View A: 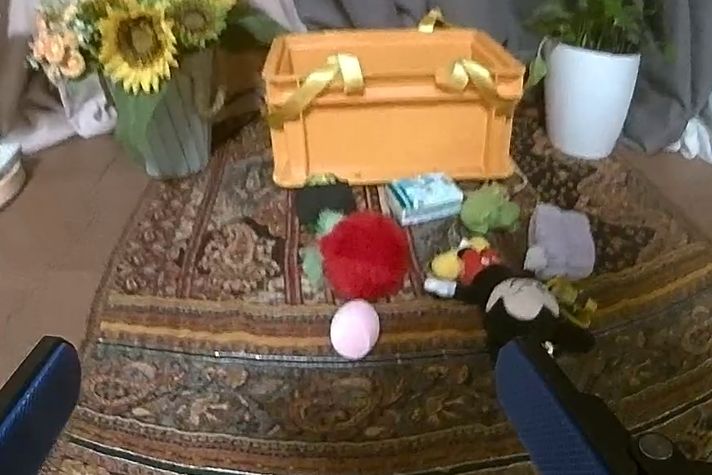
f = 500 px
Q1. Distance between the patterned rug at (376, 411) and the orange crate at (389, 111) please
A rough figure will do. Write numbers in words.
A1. thirteen inches

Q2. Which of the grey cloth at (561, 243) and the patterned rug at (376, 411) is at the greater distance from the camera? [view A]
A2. the grey cloth

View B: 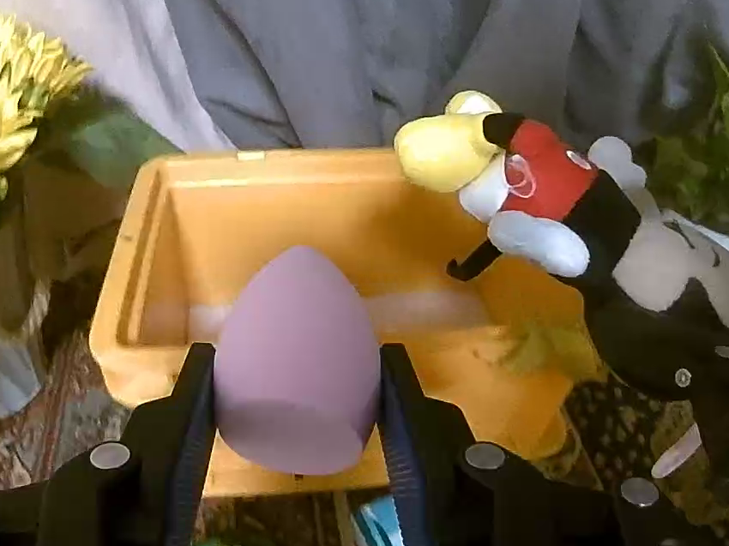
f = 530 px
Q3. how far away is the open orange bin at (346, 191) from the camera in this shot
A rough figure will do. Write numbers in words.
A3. fifteen inches

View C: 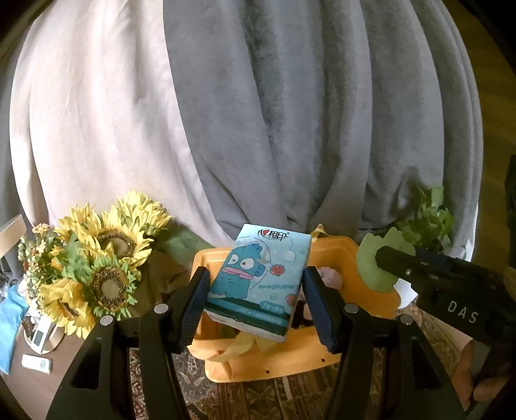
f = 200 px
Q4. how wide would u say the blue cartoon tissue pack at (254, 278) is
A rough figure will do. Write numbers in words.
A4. two inches

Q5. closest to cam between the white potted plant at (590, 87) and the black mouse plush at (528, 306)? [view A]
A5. the black mouse plush

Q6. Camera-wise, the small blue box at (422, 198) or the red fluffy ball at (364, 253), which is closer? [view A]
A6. the red fluffy ball

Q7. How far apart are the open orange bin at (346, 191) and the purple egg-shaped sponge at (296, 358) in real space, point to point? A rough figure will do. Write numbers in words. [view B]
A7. eleven inches

